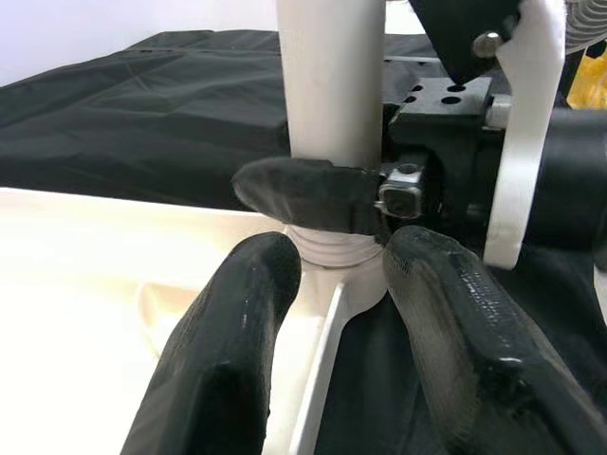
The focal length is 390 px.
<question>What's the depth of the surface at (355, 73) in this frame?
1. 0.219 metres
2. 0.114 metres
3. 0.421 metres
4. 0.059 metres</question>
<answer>2</answer>
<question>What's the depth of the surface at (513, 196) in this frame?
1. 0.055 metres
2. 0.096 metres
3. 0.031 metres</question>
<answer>2</answer>
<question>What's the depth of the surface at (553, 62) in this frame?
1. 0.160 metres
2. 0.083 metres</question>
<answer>2</answer>
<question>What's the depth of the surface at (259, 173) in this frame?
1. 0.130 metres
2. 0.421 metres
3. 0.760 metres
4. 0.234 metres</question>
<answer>1</answer>
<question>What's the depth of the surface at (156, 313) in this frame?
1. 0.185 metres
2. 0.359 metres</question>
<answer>1</answer>
